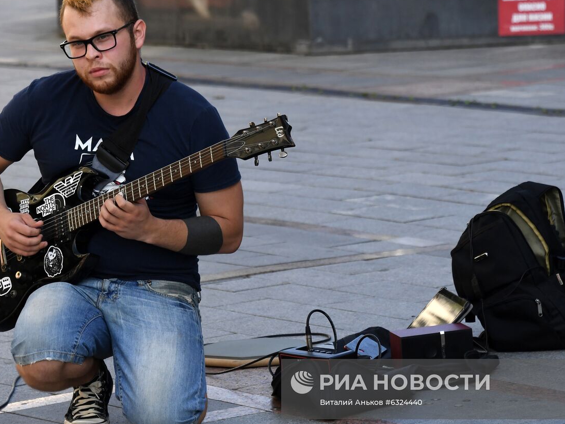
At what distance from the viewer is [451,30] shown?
3548 cm

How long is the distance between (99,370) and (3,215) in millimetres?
674

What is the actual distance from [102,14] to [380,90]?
19272mm

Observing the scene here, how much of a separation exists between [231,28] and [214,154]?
27913 millimetres

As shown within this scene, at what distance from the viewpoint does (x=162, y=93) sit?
8540 millimetres

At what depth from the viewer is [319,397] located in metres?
8.66

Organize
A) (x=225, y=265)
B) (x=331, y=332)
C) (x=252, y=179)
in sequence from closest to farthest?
1. (x=331, y=332)
2. (x=225, y=265)
3. (x=252, y=179)

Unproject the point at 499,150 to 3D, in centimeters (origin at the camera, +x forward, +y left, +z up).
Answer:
(2002, -186, 53)

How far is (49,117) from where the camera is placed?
8649mm

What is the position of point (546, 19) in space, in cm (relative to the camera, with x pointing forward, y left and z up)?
(3573, -404, 295)

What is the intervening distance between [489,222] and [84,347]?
8.83 ft

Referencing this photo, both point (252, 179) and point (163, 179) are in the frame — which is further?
point (252, 179)

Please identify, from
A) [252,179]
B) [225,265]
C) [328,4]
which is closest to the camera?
[225,265]

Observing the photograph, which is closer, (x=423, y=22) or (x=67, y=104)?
(x=67, y=104)

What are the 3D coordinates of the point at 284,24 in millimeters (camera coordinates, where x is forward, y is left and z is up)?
(34537, -31, 2774)

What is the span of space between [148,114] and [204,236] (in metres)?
0.55

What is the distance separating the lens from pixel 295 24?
34224 mm

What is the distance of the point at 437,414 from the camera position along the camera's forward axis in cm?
857

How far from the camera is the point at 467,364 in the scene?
939 cm

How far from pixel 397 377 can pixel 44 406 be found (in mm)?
1386

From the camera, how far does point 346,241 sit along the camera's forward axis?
14.4 meters

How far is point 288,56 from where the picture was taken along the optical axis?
3422 centimetres

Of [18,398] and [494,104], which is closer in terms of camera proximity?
[18,398]
